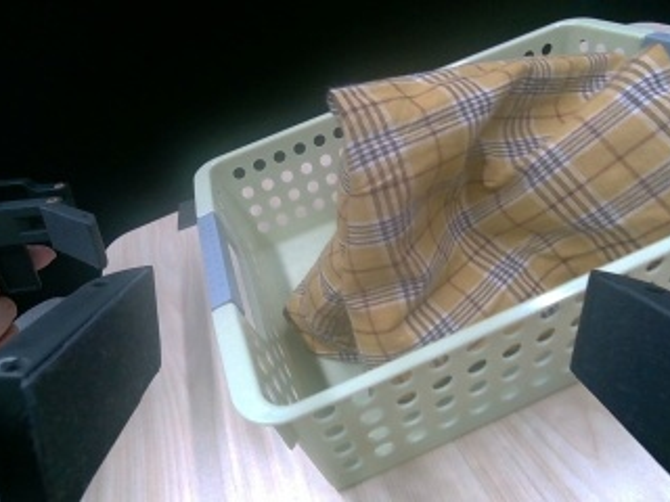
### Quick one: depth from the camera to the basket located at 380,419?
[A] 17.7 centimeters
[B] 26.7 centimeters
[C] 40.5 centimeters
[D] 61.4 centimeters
A

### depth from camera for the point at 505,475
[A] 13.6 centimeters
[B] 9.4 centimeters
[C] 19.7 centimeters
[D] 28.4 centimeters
C

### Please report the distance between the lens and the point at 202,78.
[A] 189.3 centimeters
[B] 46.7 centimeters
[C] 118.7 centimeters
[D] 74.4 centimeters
B

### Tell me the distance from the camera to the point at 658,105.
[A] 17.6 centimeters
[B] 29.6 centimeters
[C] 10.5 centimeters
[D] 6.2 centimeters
A

